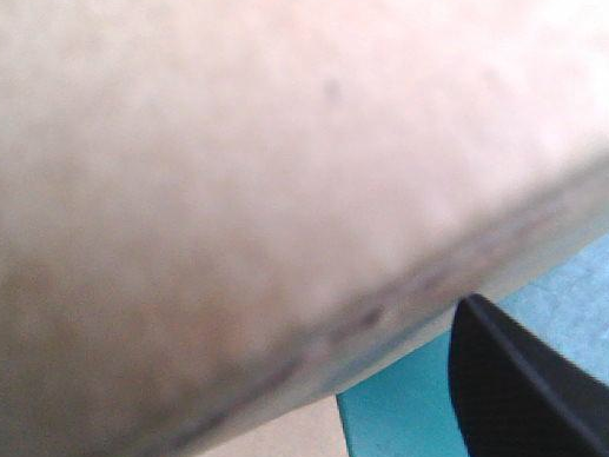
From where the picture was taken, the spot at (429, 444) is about 8.4 inches away.
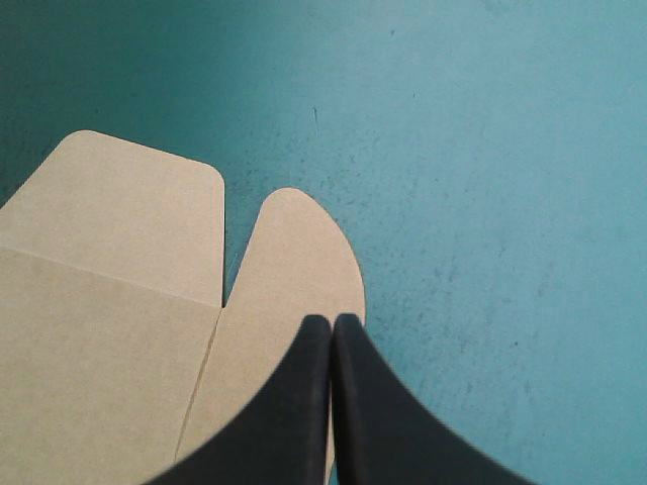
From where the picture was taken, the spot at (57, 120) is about 15.5 inches away.
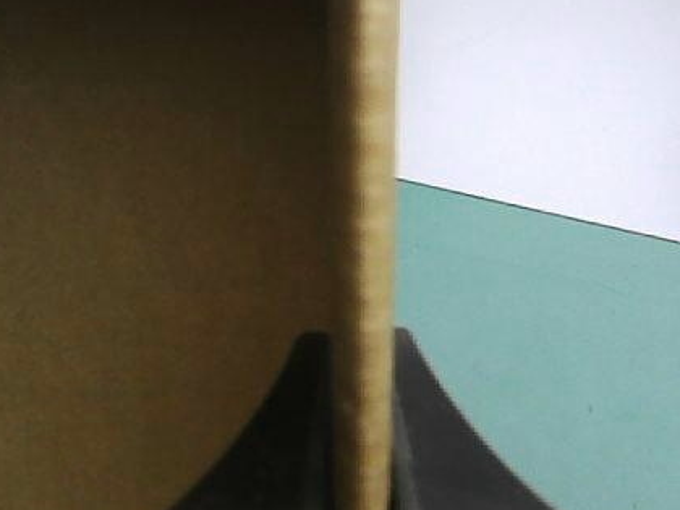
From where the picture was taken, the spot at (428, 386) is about 4.0 inches away.
